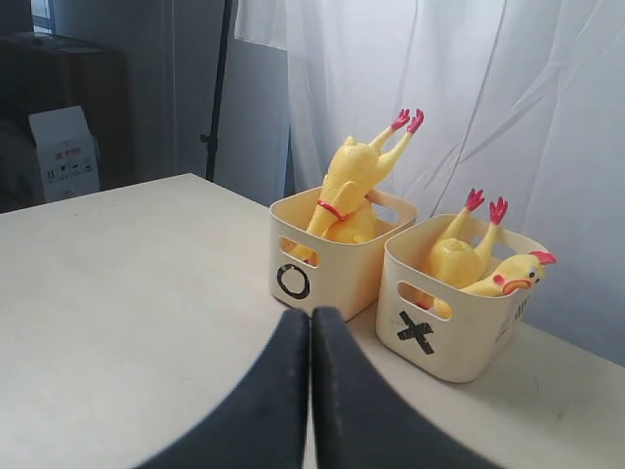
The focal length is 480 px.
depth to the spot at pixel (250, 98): 1.49 meters
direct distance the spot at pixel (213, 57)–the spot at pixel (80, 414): 1.41 meters
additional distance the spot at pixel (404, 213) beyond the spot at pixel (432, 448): 0.78 meters
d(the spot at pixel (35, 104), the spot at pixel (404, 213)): 1.70 meters
